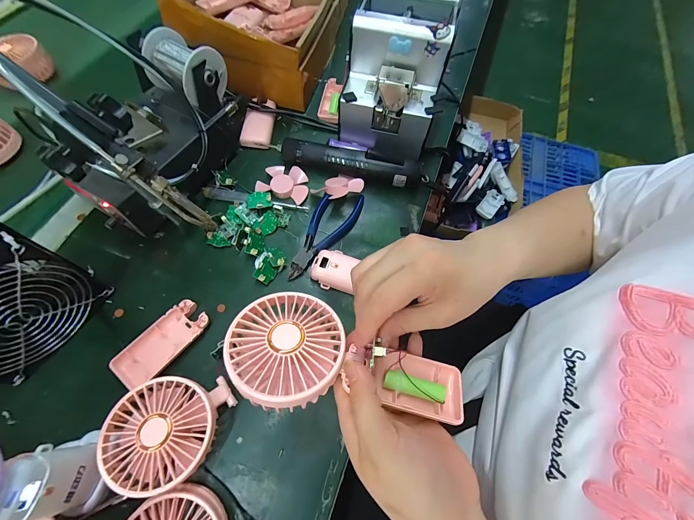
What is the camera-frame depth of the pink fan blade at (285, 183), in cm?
42.3
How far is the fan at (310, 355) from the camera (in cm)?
24.2
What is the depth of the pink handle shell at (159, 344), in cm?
32.2
